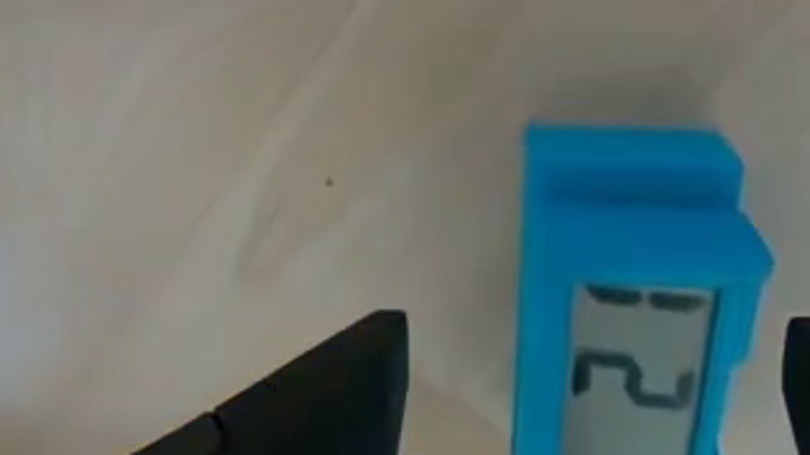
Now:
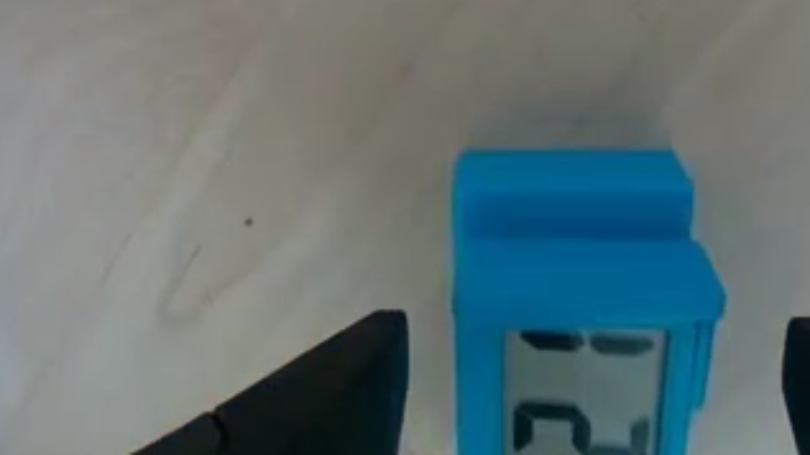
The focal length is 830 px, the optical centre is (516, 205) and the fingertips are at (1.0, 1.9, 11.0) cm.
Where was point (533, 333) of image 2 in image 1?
[597, 287]
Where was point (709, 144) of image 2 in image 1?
[752, 125]
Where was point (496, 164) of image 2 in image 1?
[563, 137]
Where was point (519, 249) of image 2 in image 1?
[584, 212]
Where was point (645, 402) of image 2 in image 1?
[692, 355]
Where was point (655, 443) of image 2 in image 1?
[699, 393]
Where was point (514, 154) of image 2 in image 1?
[578, 129]
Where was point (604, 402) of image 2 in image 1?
[656, 354]
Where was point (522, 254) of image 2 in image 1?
[587, 217]
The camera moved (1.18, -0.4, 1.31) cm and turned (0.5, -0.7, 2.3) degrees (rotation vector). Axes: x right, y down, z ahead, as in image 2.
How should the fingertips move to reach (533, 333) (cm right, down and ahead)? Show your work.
Match in image 1: (597, 287)
Lens distortion: small
With the camera's turn undone = (597, 287) rotated by (-0.5, 0.7, -2.3) degrees = (611, 291)
Disparity in x = 611 - 533 = 78 px
Pixels from centre = 611 - 516 = 95 px
Depth = (focal length · move right - pixels from centre · move ahead) / disparity = (830 · 1.18 - 95 · 1.31) / 78 = (979.4 - 124.45) / 78 = 854.95 / 78 = 11.0 cm
Right of the camera = (x - centre x) · depth / focal length = (533 - 516) · 11.0 / 830 = 0.2 cm
Down from the camera = (y - centre y) · depth / focal length = (333 - 205) · 11.0 / 830 = 1.7 cm
Offset = (right, down, depth) - fingertips = (0.2, 1.7, 11.0) - (1.0, 1.9, 11.0) = (-0.8, -0.2, 0.0) cm
Would the fingertips close on that exact spot? yes
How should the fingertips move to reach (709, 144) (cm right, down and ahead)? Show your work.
Match in image 1: (752, 125)
Lens distortion: small
With the camera's turn undone = (752, 125) rotated by (-0.5, 0.7, -2.3) degrees = (760, 122)
Disparity in x = 760 - 709 = 51 px
Pixels from centre = 760 - 516 = 244 px
Depth = (focal length · move right - pixels from centre · move ahead) / disparity = (830 · 1.18 - 244 · 1.31) / 51 = (979.4 - 319.64) / 51 = 659.76 / 51 = 12.9 cm
Right of the camera = (x - centre x) · depth / focal length = (709 - 516) · 12.9 / 830 = 3.0 cm
Down from the camera = (y - centre y) · depth / focal length = (144 - 205) · 12.9 / 830 = -0.9 cm
Offset = (right, down, depth) - fingertips = (3.0, -0.9, 12.9) - (1.0, 1.9, 11.0) = (2.0, -2.8, 1.9) cm
Would the fingertips close on that exact spot? no
